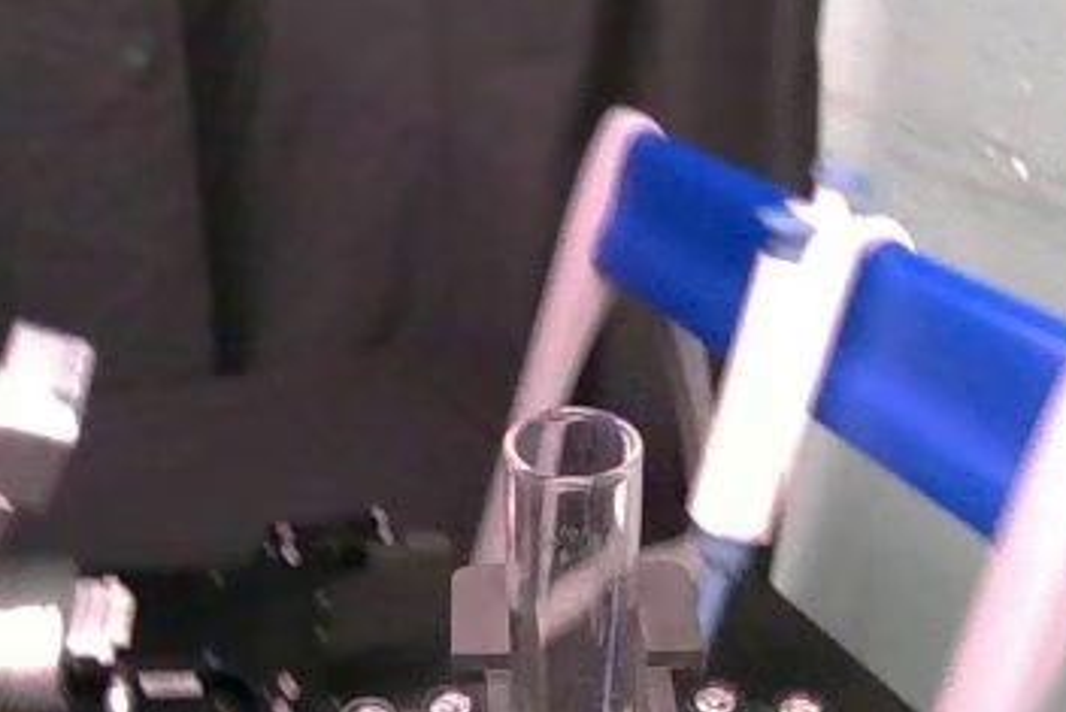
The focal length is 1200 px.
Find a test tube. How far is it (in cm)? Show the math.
Position in the image: (573, 459)
Opposite edges: (513, 627), (634, 627)
Size in the image = 634 - 513 = 121 px
Real size ≈ 1.5 cm
Distance from the camera = focal length × real size / size in the image = 1200 × 1.5 / 121 = 14.9 cm
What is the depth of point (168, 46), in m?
0.791
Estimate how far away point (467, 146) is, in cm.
91.0
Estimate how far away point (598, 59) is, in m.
0.915
